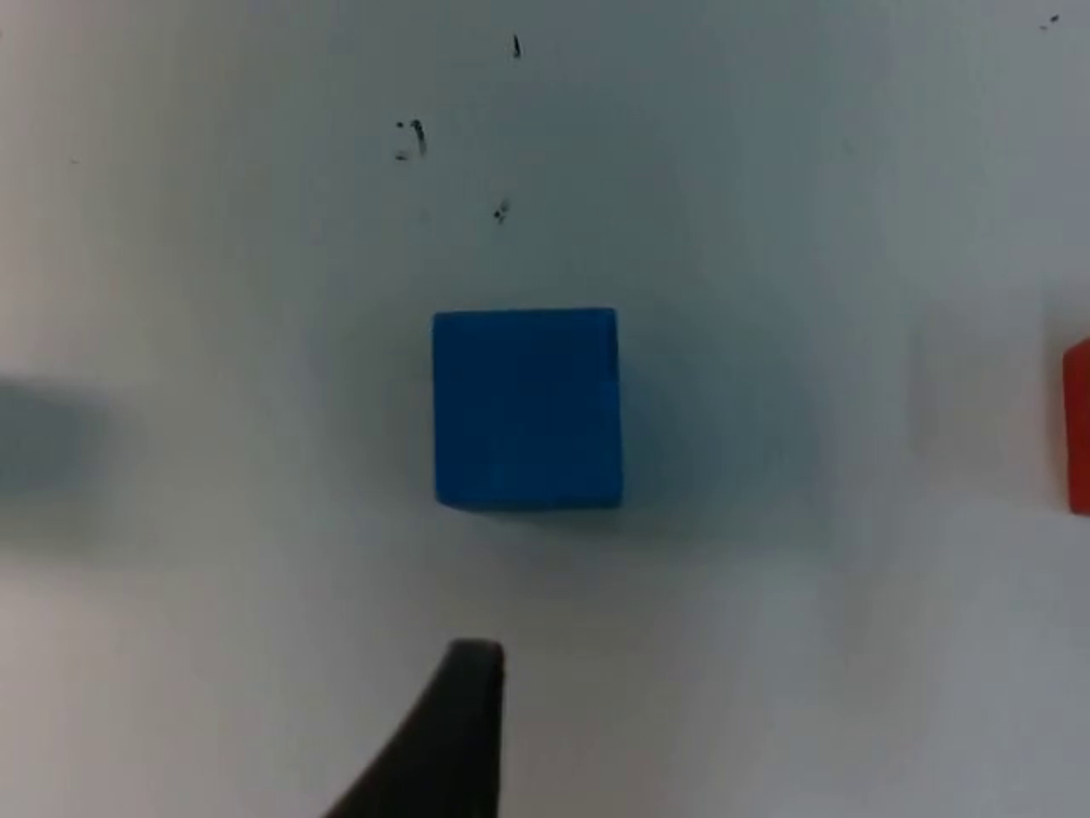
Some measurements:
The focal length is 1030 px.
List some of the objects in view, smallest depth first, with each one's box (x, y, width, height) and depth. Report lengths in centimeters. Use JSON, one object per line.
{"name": "blue cube", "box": [433, 308, 190, 202], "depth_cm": 26.7}
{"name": "red cube", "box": [1063, 339, 27, 177], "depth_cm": 29.7}

